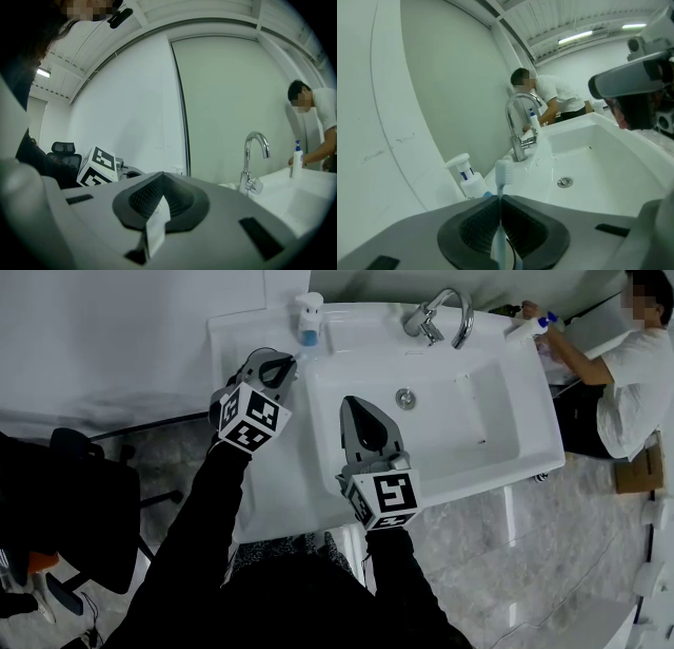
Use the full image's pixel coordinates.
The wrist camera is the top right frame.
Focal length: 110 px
what is distance of the spot at pixel (406, 125) to the camera
Measure in centimetres.
17.6 cm.
Depth of the spot at pixel (427, 59) from the viewer (centimetres)?
40.4 cm.
The pump bottle @ (463, 173) and the spot at pixel (431, 95): distance (centimetres)?
40.2 cm.
